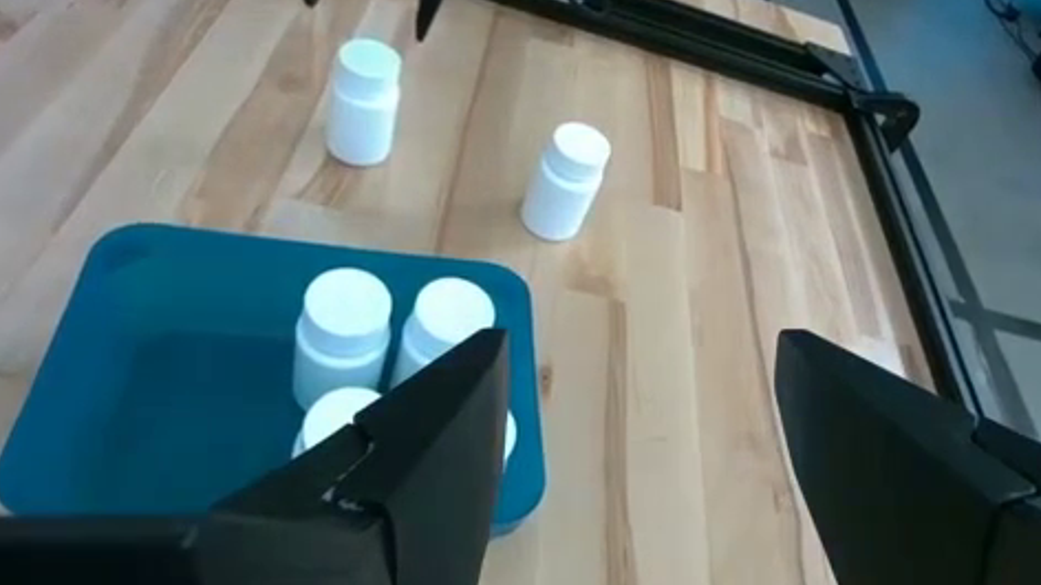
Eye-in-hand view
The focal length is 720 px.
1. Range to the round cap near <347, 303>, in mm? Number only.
306
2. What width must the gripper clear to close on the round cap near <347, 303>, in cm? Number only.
3.4
